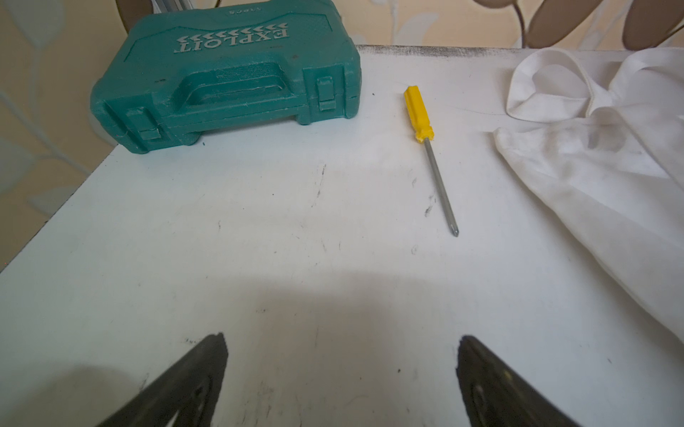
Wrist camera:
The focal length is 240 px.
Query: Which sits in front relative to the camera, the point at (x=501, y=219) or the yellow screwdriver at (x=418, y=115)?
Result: The point at (x=501, y=219)
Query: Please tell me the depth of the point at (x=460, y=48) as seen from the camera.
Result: 334mm
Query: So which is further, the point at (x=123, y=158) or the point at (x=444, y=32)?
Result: The point at (x=444, y=32)
